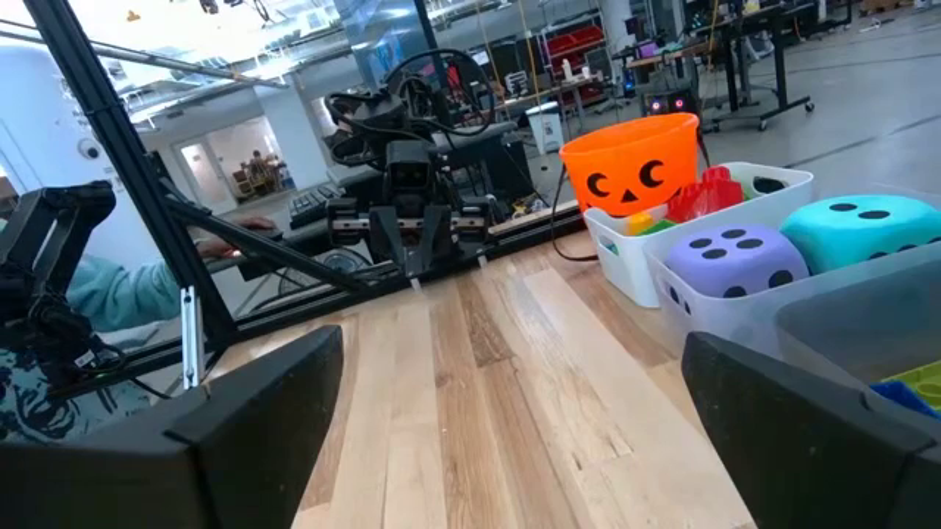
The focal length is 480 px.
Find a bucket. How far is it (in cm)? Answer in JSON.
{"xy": [628, 160], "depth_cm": 57.1}
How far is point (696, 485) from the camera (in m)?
0.279
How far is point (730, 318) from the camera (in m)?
0.301
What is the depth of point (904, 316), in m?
0.298
